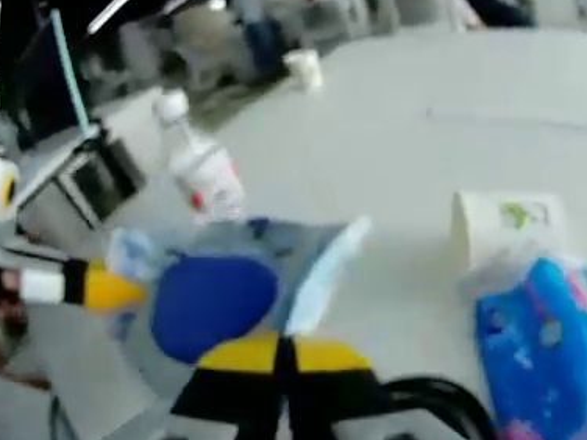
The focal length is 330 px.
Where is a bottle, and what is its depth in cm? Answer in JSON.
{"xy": [195, 159], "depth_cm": 28.8}
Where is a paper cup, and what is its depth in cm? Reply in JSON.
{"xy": [490, 222], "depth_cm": 18.7}
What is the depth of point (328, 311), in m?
0.250
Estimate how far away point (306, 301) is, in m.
0.128
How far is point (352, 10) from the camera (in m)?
2.622
